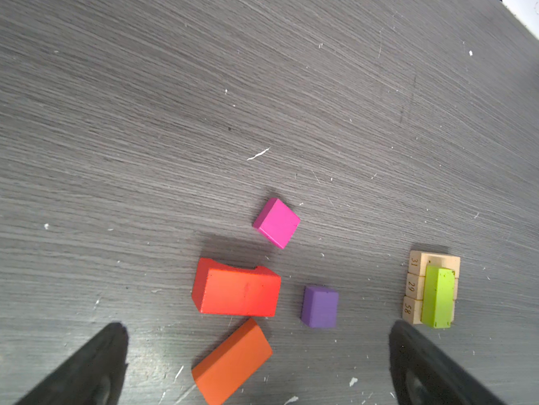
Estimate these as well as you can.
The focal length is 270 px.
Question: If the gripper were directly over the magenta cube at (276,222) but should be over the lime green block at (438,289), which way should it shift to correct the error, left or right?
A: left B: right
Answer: B: right

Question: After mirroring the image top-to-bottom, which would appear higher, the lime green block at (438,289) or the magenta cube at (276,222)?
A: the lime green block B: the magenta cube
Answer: A: the lime green block

